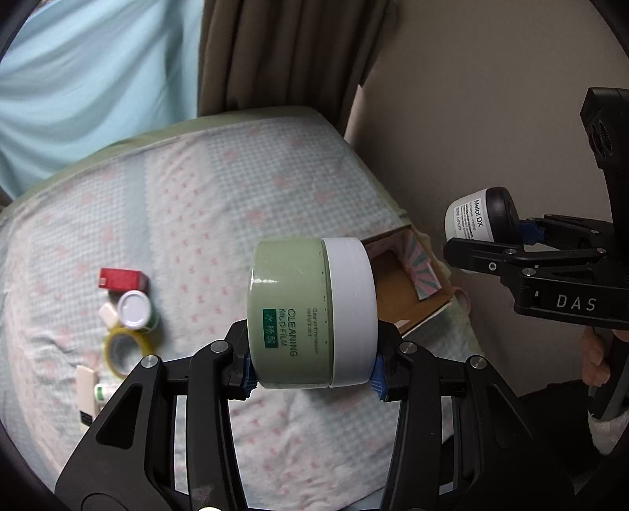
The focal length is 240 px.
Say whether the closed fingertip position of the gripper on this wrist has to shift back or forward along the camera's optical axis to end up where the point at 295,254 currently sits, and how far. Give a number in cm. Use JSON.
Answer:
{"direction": "back", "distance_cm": 3.8}

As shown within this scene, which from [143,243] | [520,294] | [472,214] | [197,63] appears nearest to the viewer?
[520,294]

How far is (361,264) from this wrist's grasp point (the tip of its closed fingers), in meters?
0.051

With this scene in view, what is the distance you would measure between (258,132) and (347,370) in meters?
0.684

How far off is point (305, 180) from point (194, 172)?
0.912 feet

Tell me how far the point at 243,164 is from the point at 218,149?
92 mm

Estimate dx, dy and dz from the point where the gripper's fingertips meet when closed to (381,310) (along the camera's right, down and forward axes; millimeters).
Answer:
(132, 104, 327)

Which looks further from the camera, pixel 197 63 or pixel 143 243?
pixel 197 63

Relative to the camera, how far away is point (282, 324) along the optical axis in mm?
78

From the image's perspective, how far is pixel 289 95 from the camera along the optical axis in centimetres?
77.5

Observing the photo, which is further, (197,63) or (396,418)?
(197,63)

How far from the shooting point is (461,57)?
0.405 meters

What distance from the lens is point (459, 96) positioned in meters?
0.474

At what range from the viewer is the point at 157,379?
0.185ft

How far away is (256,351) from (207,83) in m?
0.793

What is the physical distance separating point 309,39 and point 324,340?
2.814 ft

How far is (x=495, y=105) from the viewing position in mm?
395

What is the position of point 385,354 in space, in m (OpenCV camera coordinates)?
(0.025, 0.041, 0.078)

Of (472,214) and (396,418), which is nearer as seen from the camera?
(472,214)

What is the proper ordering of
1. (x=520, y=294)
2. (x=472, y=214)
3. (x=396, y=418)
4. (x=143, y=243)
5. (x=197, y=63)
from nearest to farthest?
1. (x=520, y=294)
2. (x=472, y=214)
3. (x=396, y=418)
4. (x=143, y=243)
5. (x=197, y=63)

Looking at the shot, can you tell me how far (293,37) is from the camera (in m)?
0.560

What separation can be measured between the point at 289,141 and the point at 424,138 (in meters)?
0.405

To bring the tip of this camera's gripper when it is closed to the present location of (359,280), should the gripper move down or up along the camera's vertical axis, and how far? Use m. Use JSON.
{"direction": "up", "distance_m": 0.020}

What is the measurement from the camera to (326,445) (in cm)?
30.6

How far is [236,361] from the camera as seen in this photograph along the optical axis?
7.6cm

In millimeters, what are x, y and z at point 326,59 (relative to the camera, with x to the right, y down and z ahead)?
(37, -629, 674)

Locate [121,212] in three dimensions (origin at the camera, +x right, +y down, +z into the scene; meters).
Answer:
(-0.453, -0.067, 0.431)
